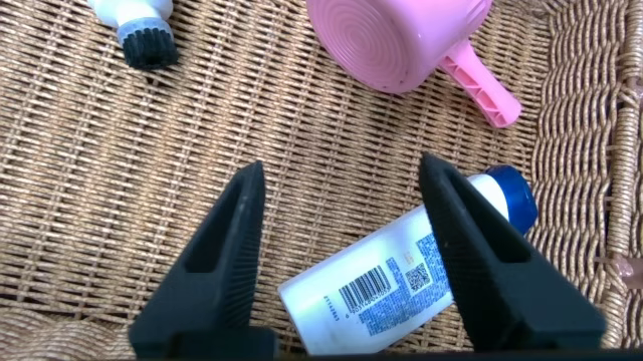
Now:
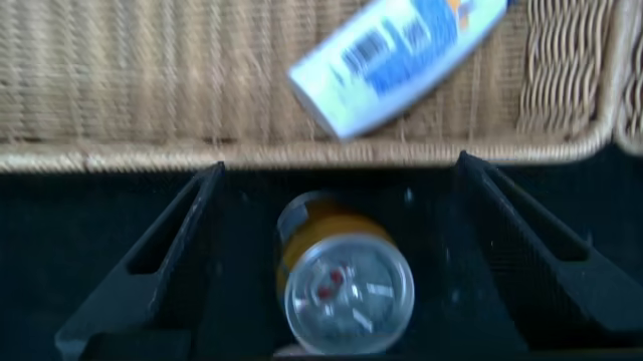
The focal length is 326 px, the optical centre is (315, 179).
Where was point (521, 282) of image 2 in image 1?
on the gripper
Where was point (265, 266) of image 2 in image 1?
out of view
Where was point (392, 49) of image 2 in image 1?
[393, 290]
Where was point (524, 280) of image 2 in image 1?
on the gripper
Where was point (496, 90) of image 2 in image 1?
hidden
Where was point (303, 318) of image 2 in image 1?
out of view
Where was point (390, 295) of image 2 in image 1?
out of view
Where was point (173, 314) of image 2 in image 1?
on the gripper
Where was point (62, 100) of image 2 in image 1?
[16, 261]
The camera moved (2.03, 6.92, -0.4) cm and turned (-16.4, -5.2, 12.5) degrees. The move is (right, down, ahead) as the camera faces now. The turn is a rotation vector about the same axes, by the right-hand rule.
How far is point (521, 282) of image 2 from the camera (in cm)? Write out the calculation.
Same point in image 1: it moves with the camera, so can't triangulate
Depth by eye ≈ 8.3 cm
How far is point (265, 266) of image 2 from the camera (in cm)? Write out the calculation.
Same point in image 1: out of view, so can't triangulate
Depth by eye ≈ 22.8 cm
